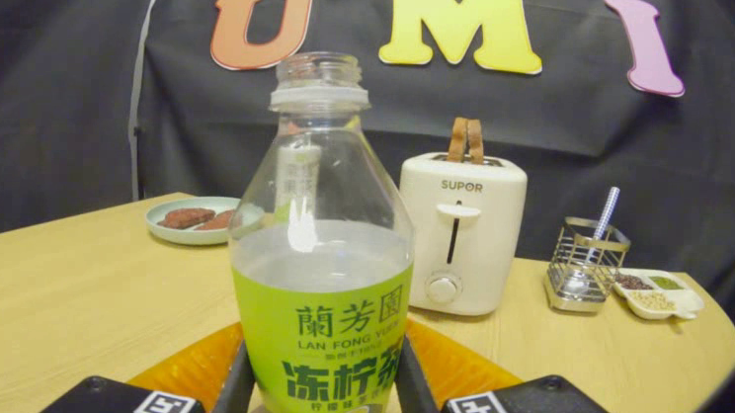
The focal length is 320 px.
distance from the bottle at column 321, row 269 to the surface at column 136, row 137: 100.8 centimeters
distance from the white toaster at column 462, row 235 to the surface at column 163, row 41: 98.3 centimeters
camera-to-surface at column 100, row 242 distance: 40.9 centimeters
